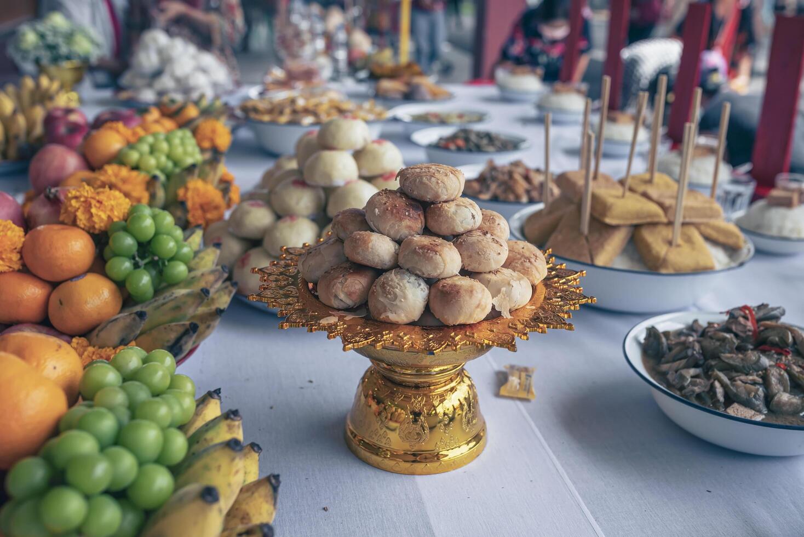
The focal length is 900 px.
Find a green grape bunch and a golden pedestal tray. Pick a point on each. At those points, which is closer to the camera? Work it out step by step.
Green grape bunch: pixel (146, 251), depth: about 83.6 cm
Golden pedestal tray: pixel (417, 368), depth: about 70.0 cm
Depths: 70.0 < 83.6
Closer to the camera: golden pedestal tray
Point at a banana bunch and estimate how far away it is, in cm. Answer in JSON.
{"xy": [174, 309], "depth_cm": 79.4}
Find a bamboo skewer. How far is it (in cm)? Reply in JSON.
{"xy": [683, 180], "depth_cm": 88.5}
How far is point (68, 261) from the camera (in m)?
0.792
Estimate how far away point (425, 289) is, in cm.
68.5
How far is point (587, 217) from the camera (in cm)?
94.7
